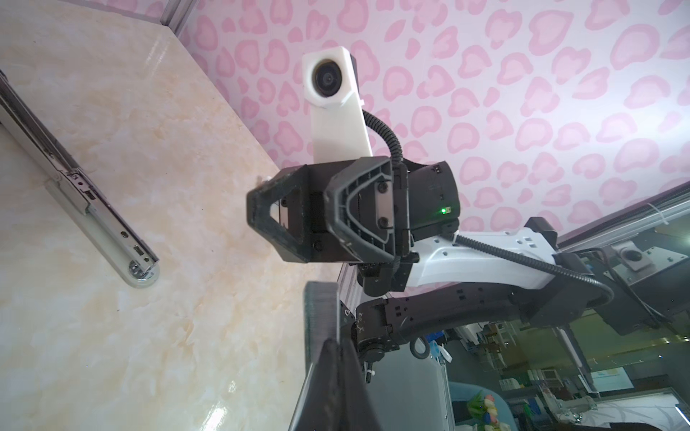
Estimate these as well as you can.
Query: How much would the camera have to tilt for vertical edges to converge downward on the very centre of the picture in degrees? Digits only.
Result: 64
